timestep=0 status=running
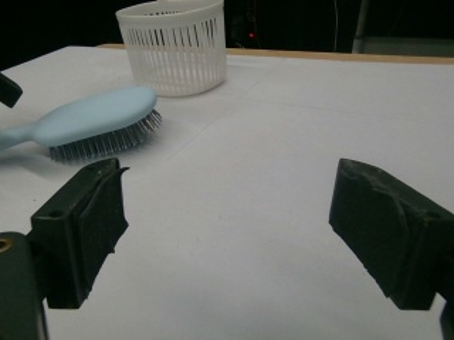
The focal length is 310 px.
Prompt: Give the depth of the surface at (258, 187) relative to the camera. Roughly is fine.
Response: 224 millimetres

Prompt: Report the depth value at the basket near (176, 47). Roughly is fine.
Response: 330 millimetres

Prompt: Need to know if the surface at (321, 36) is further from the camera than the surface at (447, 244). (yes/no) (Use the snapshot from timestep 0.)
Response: Yes

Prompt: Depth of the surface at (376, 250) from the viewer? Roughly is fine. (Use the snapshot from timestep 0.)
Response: 84 millimetres

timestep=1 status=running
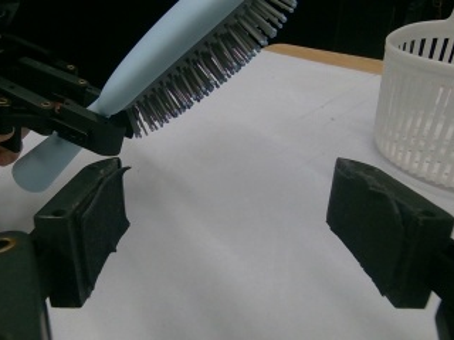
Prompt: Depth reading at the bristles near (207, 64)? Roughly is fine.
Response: 154 millimetres

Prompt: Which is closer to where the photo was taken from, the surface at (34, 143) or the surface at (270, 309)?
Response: The surface at (270, 309)

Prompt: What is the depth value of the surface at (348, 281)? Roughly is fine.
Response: 193 millimetres

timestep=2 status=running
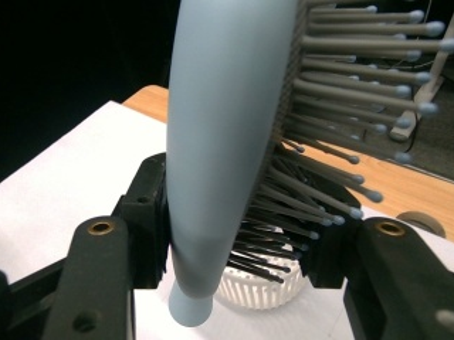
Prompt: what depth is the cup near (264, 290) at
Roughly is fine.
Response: 258 millimetres

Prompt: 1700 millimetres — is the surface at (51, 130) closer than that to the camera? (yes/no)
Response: Yes

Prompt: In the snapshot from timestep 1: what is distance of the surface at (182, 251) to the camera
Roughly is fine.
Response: 222 millimetres

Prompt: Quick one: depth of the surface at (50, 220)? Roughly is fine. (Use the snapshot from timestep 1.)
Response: 63 millimetres

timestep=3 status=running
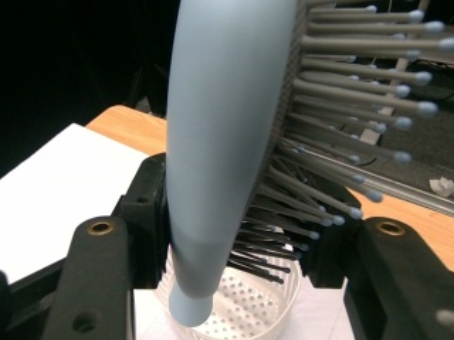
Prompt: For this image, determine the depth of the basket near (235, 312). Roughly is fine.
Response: 304 millimetres

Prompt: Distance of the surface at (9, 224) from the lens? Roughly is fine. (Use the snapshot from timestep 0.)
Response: 209 millimetres

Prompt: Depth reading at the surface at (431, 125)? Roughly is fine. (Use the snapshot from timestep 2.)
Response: 1378 millimetres

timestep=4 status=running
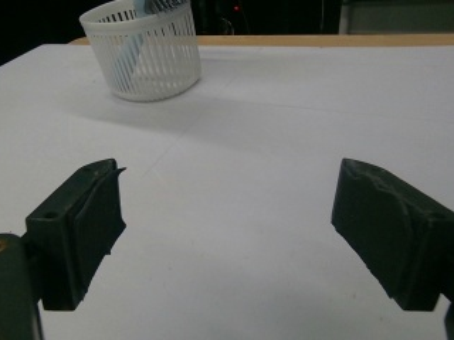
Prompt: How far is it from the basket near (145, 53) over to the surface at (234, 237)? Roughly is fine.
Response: 220 millimetres

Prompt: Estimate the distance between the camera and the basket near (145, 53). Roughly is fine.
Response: 314 millimetres

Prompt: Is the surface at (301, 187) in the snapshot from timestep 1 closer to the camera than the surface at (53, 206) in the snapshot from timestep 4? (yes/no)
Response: No

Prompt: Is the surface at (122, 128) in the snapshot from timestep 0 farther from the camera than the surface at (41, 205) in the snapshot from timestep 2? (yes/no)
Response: No

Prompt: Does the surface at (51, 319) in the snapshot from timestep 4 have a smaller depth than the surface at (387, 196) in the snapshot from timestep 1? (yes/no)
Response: No

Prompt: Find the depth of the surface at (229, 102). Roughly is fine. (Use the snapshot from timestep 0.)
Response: 347 millimetres

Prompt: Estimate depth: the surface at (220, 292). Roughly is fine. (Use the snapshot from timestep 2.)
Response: 313 millimetres

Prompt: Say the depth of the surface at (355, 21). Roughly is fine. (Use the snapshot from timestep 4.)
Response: 1530 millimetres

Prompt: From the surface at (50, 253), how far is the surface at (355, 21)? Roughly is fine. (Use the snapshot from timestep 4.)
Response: 1764 millimetres

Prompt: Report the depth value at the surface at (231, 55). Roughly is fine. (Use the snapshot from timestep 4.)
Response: 429 millimetres

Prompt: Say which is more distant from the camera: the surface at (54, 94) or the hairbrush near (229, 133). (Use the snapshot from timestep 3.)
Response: The surface at (54, 94)

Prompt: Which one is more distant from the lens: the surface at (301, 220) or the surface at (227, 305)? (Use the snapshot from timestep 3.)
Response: The surface at (227, 305)

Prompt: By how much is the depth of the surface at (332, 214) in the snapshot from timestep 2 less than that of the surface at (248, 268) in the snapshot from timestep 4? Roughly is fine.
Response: 102 millimetres

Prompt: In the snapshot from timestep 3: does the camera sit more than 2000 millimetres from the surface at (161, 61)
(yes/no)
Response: No

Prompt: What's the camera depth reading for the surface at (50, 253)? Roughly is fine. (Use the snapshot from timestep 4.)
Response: 65 millimetres

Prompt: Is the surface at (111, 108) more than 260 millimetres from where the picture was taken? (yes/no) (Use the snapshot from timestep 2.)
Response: Yes

